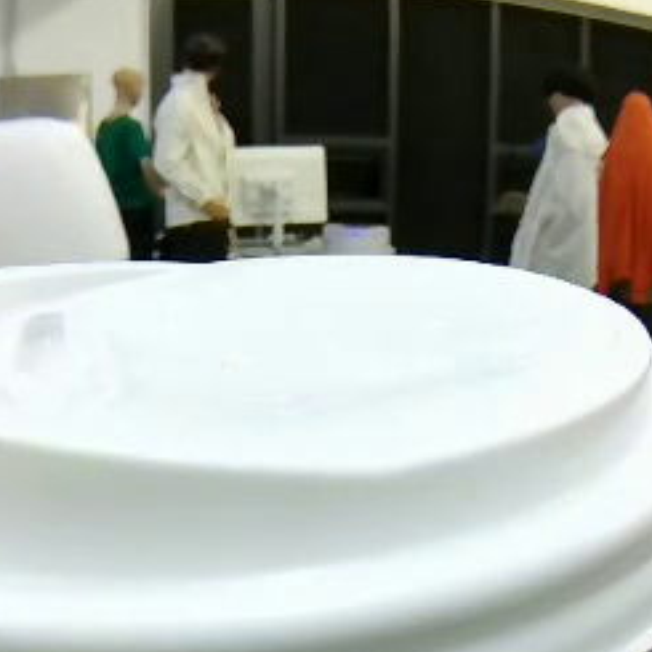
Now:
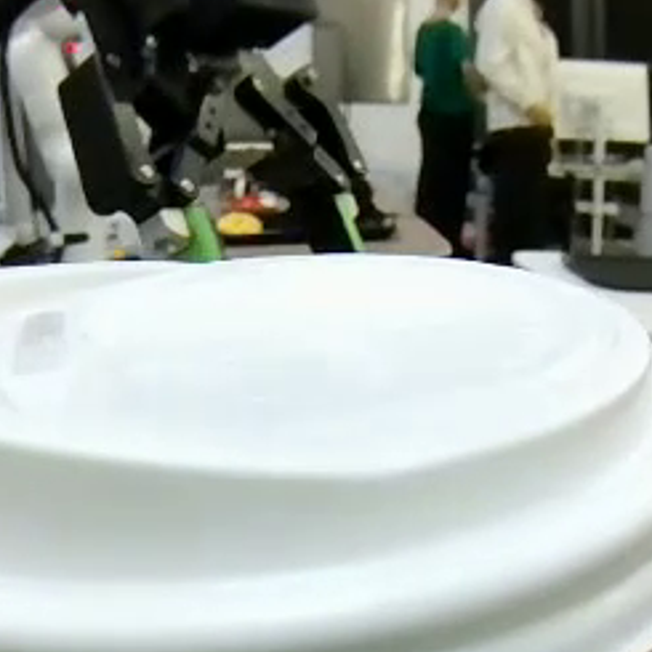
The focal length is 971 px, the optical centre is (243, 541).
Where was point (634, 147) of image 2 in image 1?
[312, 227]
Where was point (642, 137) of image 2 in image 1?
[320, 216]
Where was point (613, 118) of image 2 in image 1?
[291, 200]
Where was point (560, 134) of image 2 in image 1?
[238, 222]
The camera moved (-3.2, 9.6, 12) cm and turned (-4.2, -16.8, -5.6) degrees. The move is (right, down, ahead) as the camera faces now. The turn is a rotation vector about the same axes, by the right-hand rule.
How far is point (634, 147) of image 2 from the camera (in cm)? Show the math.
In image 1: (312, 227)
Lens distortion: too large to triangulate
Depth by eye ≈ 461.6 cm
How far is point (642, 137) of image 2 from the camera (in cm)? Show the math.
In image 1: (320, 216)
Lens distortion: too large to triangulate
Depth by eye ≈ 446.3 cm
